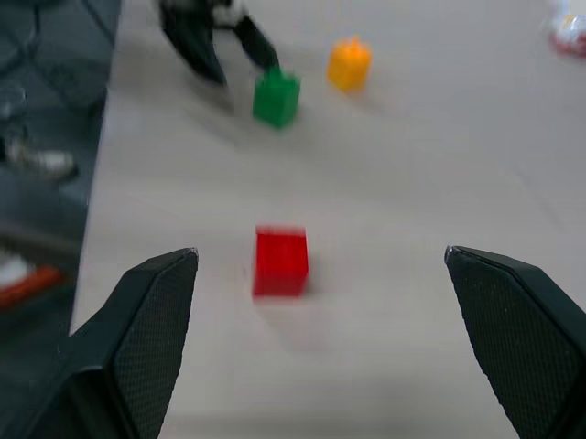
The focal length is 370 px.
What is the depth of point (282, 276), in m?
0.20
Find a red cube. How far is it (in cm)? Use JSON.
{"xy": [281, 262], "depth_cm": 20.3}
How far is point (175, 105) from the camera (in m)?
0.32
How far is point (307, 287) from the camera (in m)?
0.23
